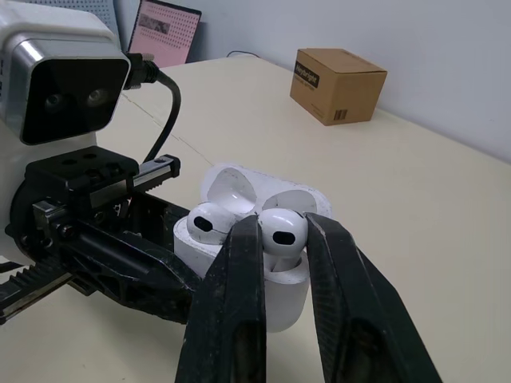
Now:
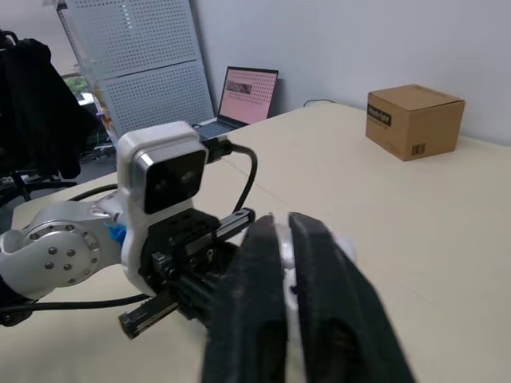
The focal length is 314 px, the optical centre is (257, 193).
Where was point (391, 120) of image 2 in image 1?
[318, 82]
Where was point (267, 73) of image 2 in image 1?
[189, 12]
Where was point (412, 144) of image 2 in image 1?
[335, 109]
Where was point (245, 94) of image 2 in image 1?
[161, 33]
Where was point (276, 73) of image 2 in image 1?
[199, 14]
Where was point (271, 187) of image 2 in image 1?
[189, 138]
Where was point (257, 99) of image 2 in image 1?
[175, 41]
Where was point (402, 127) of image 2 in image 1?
[329, 89]
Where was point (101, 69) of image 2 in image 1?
out of view
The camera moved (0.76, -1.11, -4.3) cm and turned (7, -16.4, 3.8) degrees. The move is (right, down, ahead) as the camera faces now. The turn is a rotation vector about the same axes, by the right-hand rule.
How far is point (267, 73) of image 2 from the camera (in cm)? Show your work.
In image 1: (189, 12)
Lens distortion: small
Corrected for the turn = (189, 12) rotated by (-7, 16.4, -3.8) degrees = (272, 65)
Shift in y = 65 − 73 = -8 px, too small to triangulate
Depth by eye ≈ 107.8 cm
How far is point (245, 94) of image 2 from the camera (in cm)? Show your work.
In image 1: (161, 33)
Lens distortion: small
Corrected for the turn = (161, 33) rotated by (-7, 16.4, -3.8) degrees = (248, 88)
Shift in y = 88 − 94 = -6 px, too small to triangulate
Depth by eye ≈ 119.0 cm
